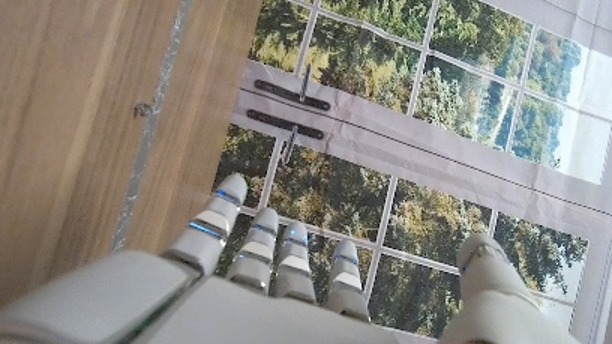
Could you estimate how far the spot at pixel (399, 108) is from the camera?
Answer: It's about 56.9 centimetres away.
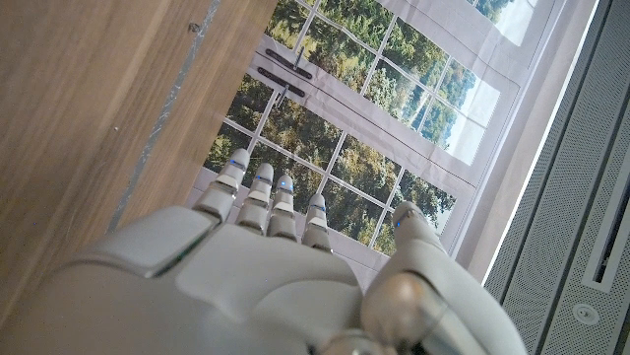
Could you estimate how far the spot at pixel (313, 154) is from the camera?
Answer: It's about 56.3 centimetres away.
